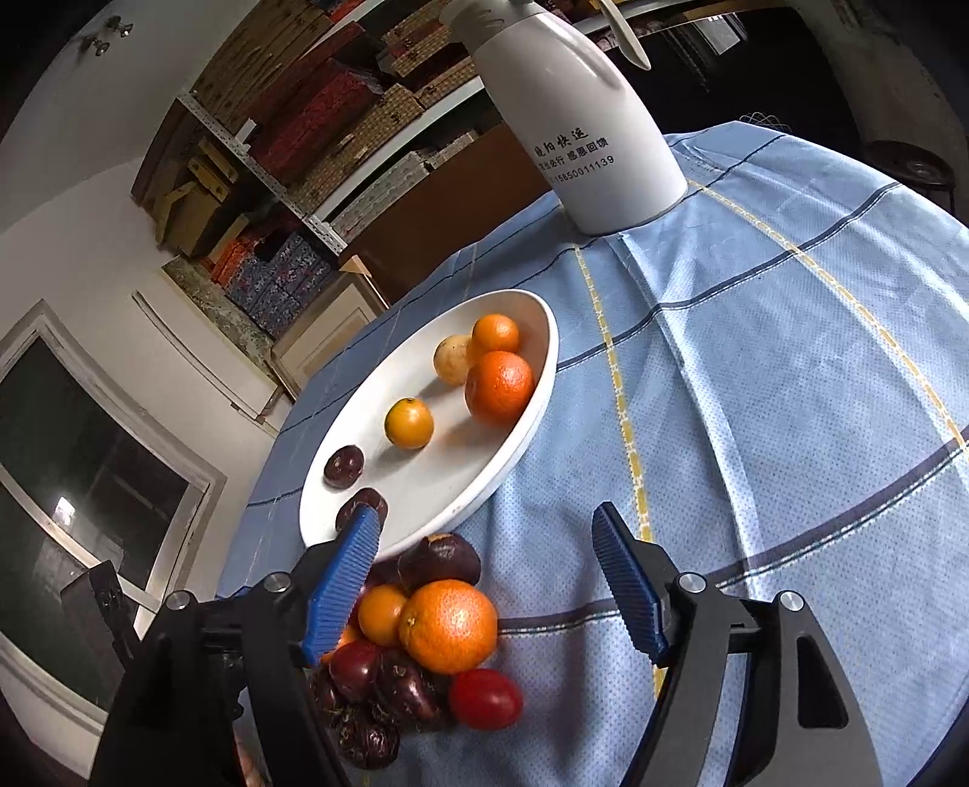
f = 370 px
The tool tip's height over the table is 0.057 meters.
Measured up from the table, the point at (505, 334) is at 0.026 meters.
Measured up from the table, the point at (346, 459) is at 0.027 meters.
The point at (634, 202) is 0.022 meters above the table.
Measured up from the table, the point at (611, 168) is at 0.062 meters.
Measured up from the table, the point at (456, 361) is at 0.028 meters.
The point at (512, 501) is 0.000 meters above the table.
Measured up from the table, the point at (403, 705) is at 0.034 meters.
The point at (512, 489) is 0.000 meters above the table.
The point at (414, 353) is 0.021 meters above the table.
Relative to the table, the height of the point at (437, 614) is 0.036 meters.
